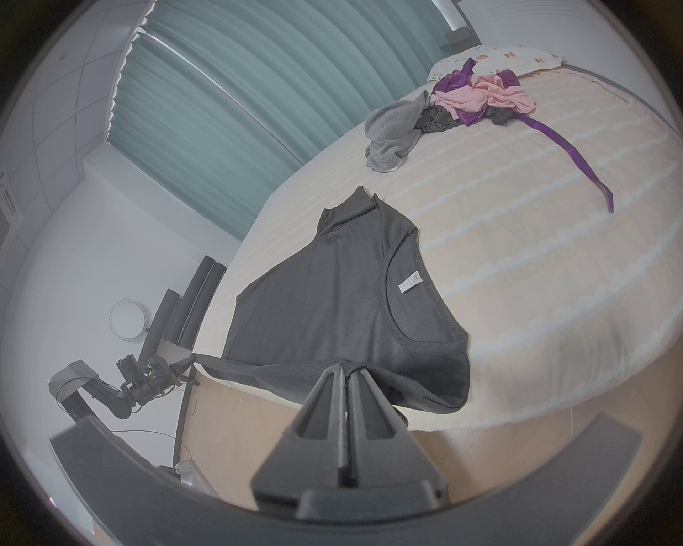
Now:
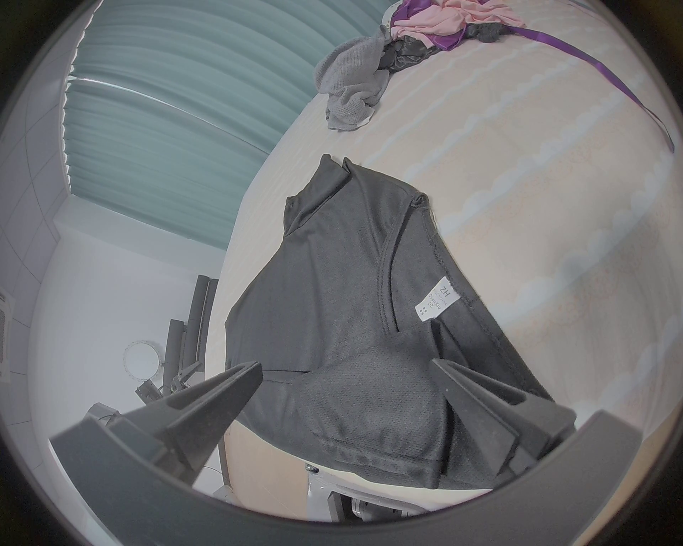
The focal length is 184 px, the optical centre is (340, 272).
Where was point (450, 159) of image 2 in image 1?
[437, 210]
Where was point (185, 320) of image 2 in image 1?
[181, 293]
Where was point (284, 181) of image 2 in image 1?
[319, 194]
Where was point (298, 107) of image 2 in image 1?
[339, 130]
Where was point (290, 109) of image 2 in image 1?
[331, 129]
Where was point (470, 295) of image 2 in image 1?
[428, 280]
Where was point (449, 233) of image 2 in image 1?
[424, 250]
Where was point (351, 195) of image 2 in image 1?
[373, 219]
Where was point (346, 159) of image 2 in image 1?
[375, 194]
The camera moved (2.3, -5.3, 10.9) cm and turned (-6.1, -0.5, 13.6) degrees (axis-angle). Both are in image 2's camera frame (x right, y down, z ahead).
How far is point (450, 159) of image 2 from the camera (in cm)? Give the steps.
In image 1: (437, 210)
Lens distortion: too large to triangulate
Estimated depth ≈ 14.0 cm
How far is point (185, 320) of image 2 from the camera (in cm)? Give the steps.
In image 1: (181, 293)
Lens distortion: too large to triangulate
Estimated depth ≈ 179.4 cm
